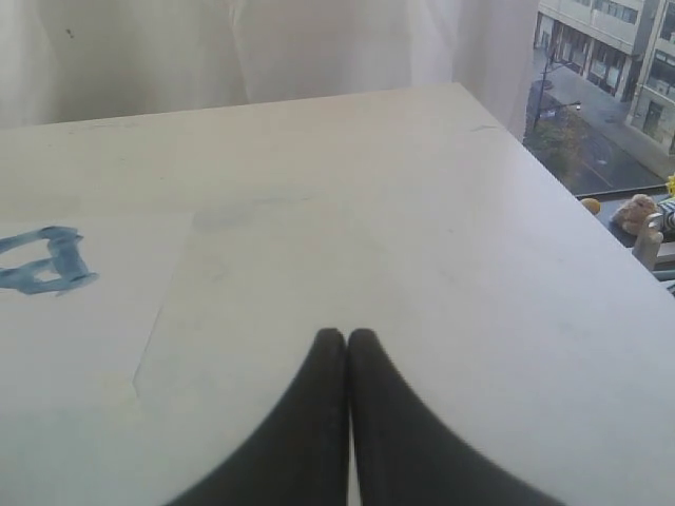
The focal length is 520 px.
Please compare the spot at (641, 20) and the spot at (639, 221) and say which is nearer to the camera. spot at (639, 221)
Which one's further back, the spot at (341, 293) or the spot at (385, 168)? spot at (385, 168)
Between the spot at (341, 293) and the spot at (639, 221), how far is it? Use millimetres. 1467
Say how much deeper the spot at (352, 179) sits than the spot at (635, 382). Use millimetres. 218
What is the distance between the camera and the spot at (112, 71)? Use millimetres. 743
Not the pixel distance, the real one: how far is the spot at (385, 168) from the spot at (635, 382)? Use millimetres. 304
